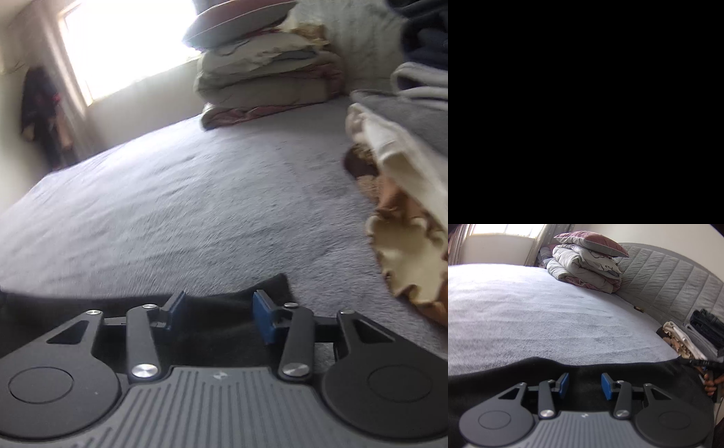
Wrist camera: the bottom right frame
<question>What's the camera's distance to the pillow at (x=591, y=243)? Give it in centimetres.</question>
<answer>63.3 centimetres</answer>
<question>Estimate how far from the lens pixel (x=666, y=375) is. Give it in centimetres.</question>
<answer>22.8 centimetres</answer>
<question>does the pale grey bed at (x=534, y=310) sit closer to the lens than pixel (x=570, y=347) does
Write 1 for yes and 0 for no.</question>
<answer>0</answer>
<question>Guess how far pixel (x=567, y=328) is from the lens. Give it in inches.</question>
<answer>11.0 inches</answer>
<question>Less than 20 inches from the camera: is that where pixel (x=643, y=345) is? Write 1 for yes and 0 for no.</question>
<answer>1</answer>
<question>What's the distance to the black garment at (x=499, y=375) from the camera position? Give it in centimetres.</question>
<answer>10.7 centimetres</answer>
